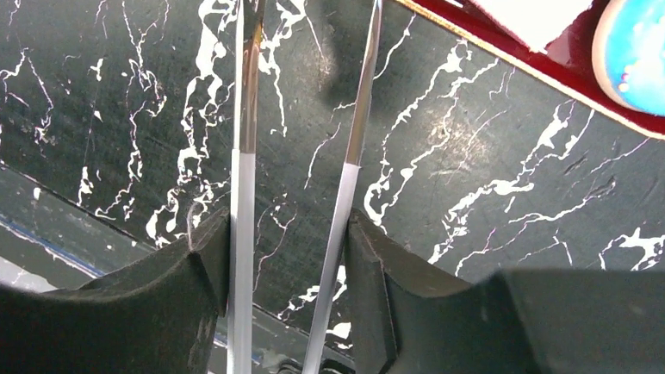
1. is the dark red tray located at [559, 67] more right than the gripper fingers
Return JSON.
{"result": true}
2. Approach-axis distance from fingertips to the blue donut located at [633, 37], please. [cm] Return JSON.
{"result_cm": 5.0}
3. Along the tool's pointing axis, how far past the tip is the dark red tray located at [559, 67] (cm)? Return JSON.
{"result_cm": 6.7}
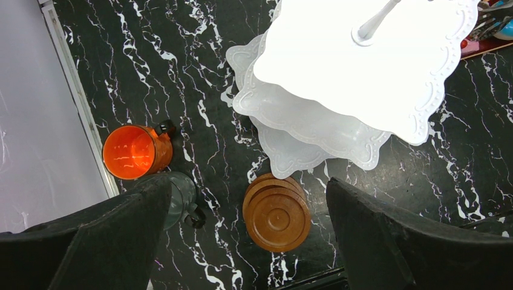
4. is the orange cup located at [138, 147] more right than the gripper fingers
Return JSON.
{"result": false}
5. Approach-axis distance from fingertips to the orange cup located at [138, 147], please. [cm] Return JSON.
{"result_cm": 22.5}
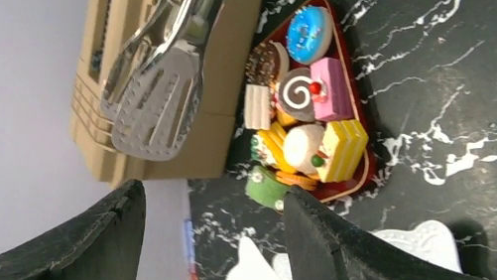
6. is the yellow pastry located at [342, 148] more right than the gripper fingers
Return JSON.
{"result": true}
7. Approach-axis distance from fingertips to the blue donut located at [307, 39], please. [cm] Return JSON.
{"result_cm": 32.7}
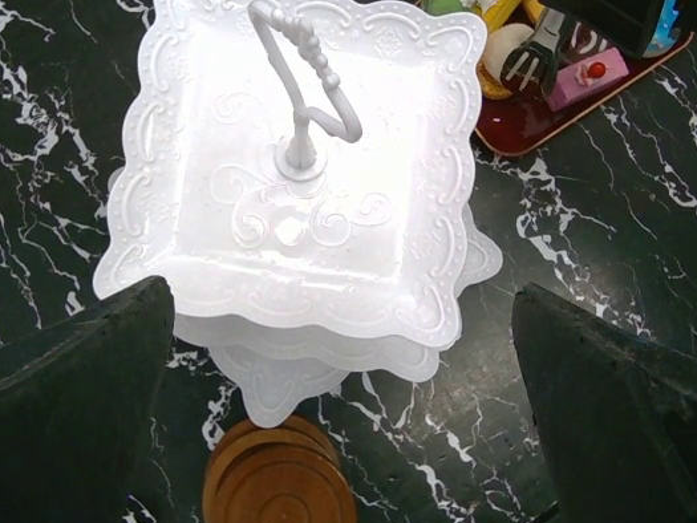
8. is the brown saucer located at [283, 490] more right than the gripper fingers
Return JSON.
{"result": false}
9. Approach-axis distance from fingertips to the brown saucer located at [283, 490], please. [cm] Return JSON.
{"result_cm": 3.7}
